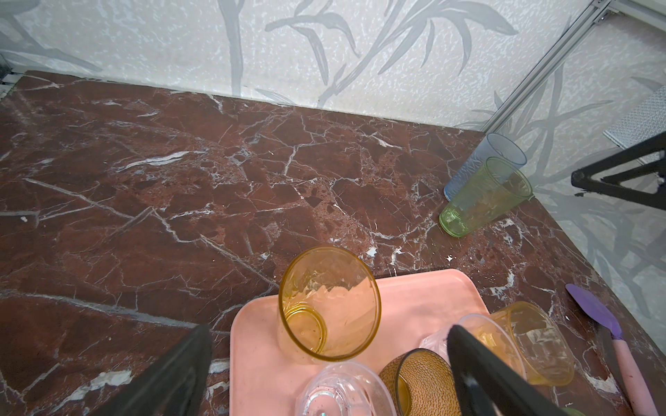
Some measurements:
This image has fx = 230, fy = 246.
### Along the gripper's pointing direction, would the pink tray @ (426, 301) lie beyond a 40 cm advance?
nope

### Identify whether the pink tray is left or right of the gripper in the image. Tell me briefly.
The pink tray? right.

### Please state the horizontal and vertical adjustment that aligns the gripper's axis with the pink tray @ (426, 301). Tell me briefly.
Go 15.2 cm to the right and 20.0 cm down.

